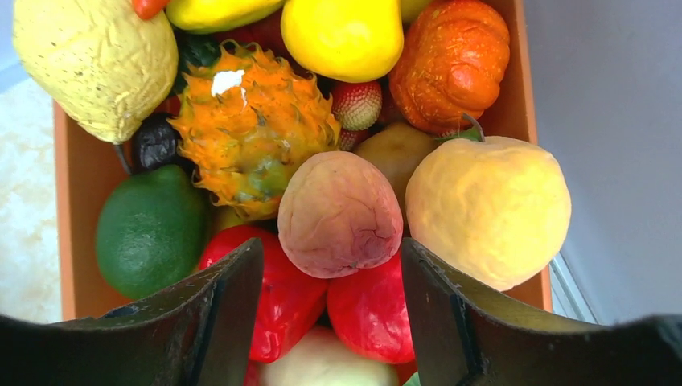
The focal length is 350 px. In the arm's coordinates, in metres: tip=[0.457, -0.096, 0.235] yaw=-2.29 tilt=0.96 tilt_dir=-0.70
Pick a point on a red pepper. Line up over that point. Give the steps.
Red pepper: pixel (292, 291)
Spot straight below the gripper: (332, 242)
Error right in the picture: about -0.022 m
Error up in the picture: about -0.028 m
Picture right, in the arm's axes = (cos(yaw), sin(yaw)) = (cos(-2.29), sin(-2.29)) = (-0.659, -0.752)
Picture up, in the arm's axes = (-sin(yaw), cos(yaw)) = (0.752, -0.659)
Move = error right * picture right + error up * picture up = -0.022 * (-0.659, -0.752) + (-0.028) * (0.752, -0.659) = (-0.007, 0.035) m
Goal = tip + move = (0.457, -0.096) + (-0.007, 0.035) = (0.450, -0.061) m
Distance to move = sqrt((-0.007)^2 + 0.035^2) = 0.036 m
Lined up to begin with (within 0.02 m)? 0.036 >= 0.02, so no
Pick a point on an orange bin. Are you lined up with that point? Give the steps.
Orange bin: pixel (91, 173)
Spot straight below the gripper: (332, 242)
Error right in the picture: about -0.148 m
Error up in the picture: about 0.038 m
Picture right, in the arm's axes = (cos(yaw), sin(yaw)) = (cos(-2.29), sin(-2.29)) = (-0.659, -0.752)
Picture up, in the arm's axes = (-sin(yaw), cos(yaw)) = (0.752, -0.659)
Move = error right * picture right + error up * picture up = -0.148 * (-0.659, -0.752) + 0.038 * (0.752, -0.659) = (0.126, 0.086) m
Goal = tip + move = (0.457, -0.096) + (0.126, 0.086) = (0.583, -0.010) m
Distance to move = sqrt(0.126^2 + 0.086^2) = 0.153 m
Lined up (within 0.02 m)? 0.153 >= 0.02, so no
